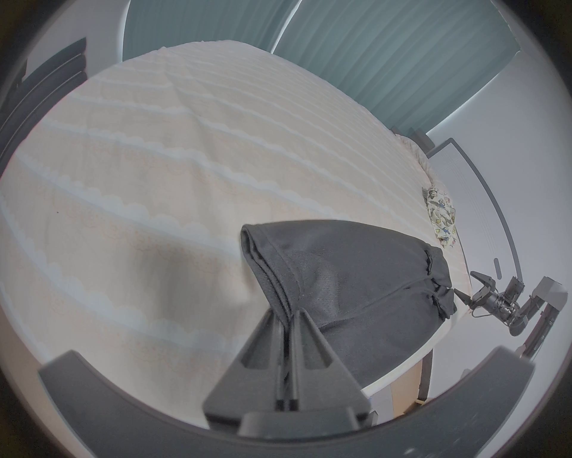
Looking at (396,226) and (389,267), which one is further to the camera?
(396,226)

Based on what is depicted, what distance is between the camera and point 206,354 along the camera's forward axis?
8.3 centimetres

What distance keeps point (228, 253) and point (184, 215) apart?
49 mm

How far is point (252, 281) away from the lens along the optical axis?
0.398 ft

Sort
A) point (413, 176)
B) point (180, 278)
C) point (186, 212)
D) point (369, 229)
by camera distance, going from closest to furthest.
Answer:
point (180, 278) < point (186, 212) < point (369, 229) < point (413, 176)

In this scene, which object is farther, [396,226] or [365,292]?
[396,226]

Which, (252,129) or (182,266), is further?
(252,129)

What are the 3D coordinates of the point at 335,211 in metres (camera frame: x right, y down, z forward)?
(0.068, -0.024, 0.206)

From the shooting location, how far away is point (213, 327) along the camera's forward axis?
0.309 feet

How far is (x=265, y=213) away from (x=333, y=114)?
47.8 cm

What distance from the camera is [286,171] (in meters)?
0.195

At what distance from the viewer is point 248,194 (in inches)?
6.05

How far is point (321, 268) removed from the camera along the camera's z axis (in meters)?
0.138

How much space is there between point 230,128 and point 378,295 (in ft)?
0.970

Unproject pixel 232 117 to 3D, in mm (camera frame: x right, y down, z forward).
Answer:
(-79, -167, 194)

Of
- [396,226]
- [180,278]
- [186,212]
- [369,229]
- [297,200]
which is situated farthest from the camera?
[396,226]

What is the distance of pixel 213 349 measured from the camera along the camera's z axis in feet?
0.286

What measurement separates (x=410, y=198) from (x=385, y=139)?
1.475 feet

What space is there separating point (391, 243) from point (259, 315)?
23.2 cm

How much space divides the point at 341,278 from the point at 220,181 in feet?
0.517

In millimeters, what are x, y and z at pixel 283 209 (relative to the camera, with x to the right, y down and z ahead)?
(-2, -21, 167)

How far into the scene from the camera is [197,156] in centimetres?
14.2

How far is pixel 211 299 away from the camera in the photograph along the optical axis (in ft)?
0.334
